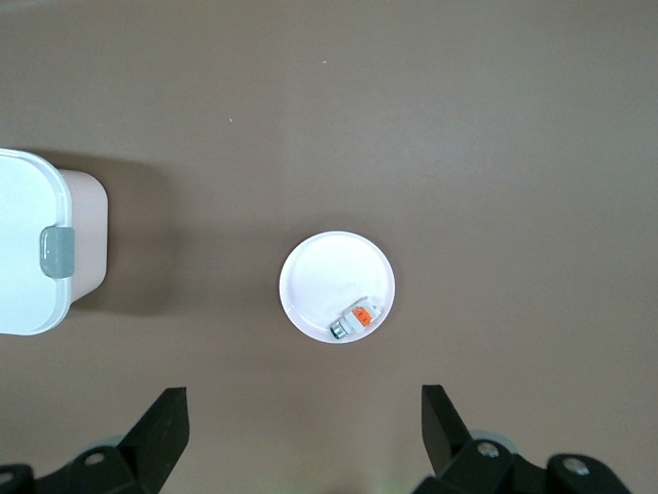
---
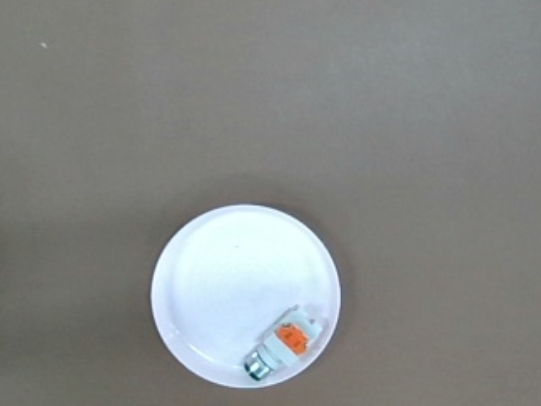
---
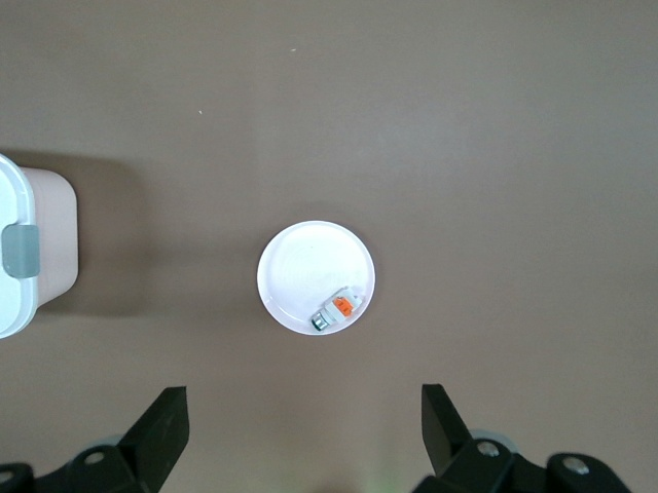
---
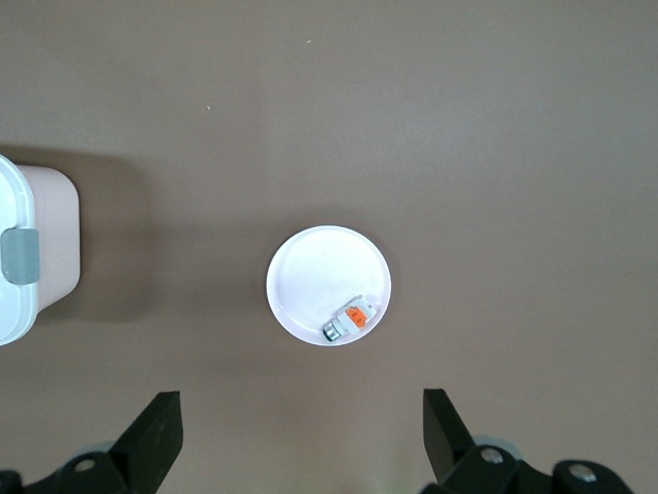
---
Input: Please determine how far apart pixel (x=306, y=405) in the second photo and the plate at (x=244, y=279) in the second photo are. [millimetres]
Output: 148 mm
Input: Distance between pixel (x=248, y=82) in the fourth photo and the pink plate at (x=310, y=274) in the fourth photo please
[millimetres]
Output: 289 mm
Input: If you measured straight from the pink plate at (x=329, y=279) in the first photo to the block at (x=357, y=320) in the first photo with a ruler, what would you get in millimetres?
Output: 79 mm
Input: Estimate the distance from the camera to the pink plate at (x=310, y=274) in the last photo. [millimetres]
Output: 616 mm
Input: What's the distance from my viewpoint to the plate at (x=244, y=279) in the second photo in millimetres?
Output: 646 mm
